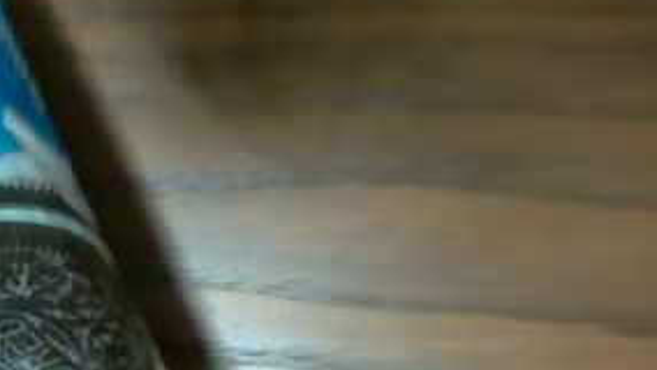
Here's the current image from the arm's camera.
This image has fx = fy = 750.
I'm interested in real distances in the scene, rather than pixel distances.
[request] Based on this photo, what's the distance between point (241, 165) and point (181, 26)?
[reply] 2.7 centimetres.
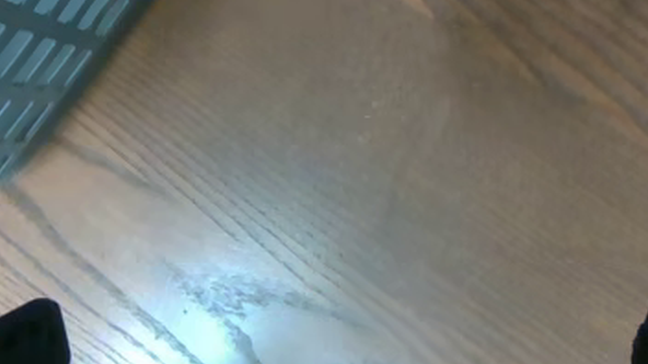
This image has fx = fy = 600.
[request] Based on this photo, what's the distance between point (11, 59) and point (138, 162)?
[reply] 12.2 centimetres.
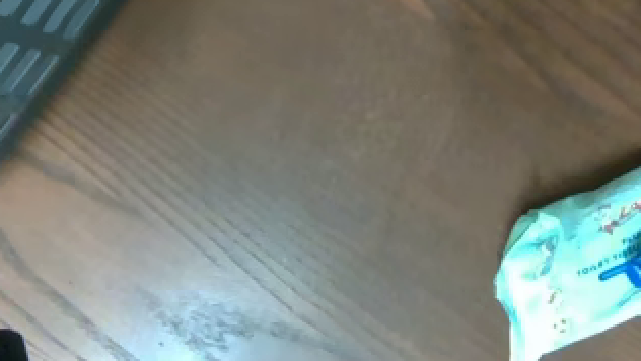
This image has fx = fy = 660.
[request] Based on this photo, what's the distance between point (234, 94) and point (185, 329)?
[reply] 13.6 centimetres.
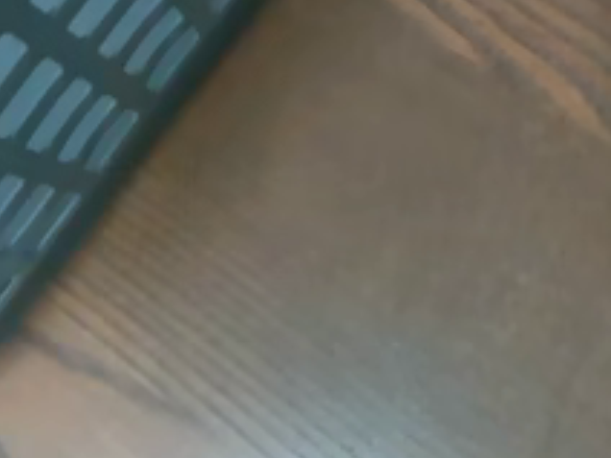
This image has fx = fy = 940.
[request] Based on this photo, what's the distance between point (390, 306) and point (520, 61)?
[reply] 11.1 centimetres.
